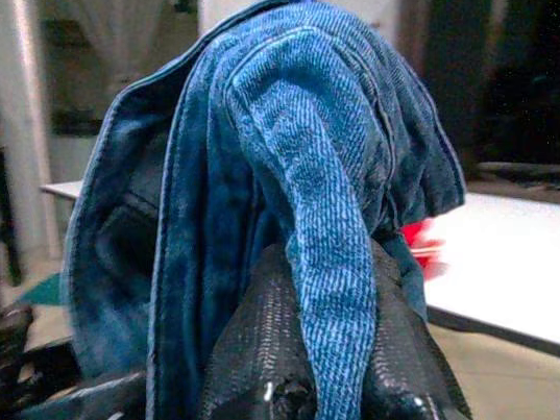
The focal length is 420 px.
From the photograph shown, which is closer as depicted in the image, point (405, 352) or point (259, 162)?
point (405, 352)

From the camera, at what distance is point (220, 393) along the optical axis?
0.059 meters

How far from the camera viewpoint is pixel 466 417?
0.056 m

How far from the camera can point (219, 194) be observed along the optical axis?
0.114 m

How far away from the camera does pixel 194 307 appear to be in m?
0.122

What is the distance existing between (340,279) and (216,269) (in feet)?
0.204

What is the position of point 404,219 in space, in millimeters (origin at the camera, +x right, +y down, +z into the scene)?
(45, 3, 152)

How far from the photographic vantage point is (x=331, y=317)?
0.204ft

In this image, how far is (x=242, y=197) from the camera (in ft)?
0.364

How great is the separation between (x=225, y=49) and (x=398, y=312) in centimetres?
7.4

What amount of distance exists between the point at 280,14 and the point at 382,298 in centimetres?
7.3

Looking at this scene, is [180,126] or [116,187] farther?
[116,187]

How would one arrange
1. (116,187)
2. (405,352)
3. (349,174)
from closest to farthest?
(405,352) < (349,174) < (116,187)

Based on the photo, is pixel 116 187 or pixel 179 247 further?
pixel 116 187

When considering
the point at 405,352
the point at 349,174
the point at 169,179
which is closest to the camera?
the point at 405,352

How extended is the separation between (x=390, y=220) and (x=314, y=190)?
3.21 inches

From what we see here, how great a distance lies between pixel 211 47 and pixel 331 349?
82 mm

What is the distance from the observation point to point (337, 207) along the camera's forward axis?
0.231 ft

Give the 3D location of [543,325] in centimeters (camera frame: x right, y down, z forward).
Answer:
(28.0, 12.3, 44.1)

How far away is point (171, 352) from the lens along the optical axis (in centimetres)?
12.3

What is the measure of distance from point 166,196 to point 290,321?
67mm

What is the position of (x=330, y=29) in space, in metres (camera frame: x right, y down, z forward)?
(0.011, -0.041, 0.096)

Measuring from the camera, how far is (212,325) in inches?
4.88
